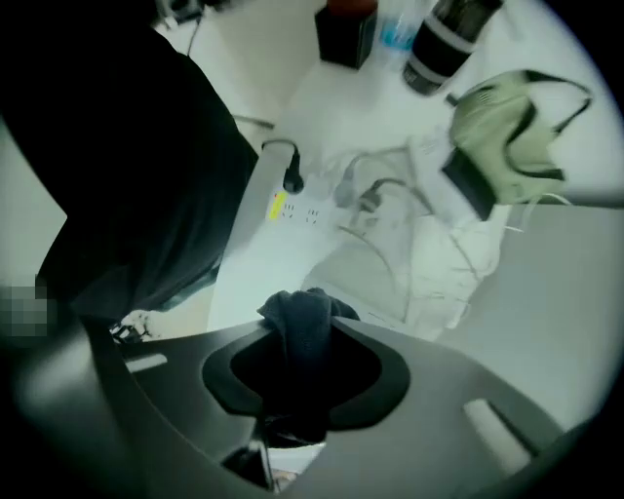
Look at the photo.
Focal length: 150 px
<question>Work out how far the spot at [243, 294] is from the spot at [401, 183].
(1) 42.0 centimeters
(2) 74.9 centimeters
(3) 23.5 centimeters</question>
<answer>(1) 42.0 centimeters</answer>
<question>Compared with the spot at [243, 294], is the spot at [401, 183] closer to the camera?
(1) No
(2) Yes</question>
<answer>(2) Yes</answer>
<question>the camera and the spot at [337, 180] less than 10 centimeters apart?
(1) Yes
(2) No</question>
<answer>(2) No</answer>
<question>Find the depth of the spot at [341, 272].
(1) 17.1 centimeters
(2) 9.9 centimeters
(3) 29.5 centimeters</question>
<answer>(3) 29.5 centimeters</answer>
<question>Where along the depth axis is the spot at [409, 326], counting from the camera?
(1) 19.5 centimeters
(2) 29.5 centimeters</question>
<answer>(2) 29.5 centimeters</answer>
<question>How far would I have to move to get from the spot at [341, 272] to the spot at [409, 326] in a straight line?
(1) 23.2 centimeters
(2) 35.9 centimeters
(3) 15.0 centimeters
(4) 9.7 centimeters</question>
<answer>(1) 23.2 centimeters</answer>
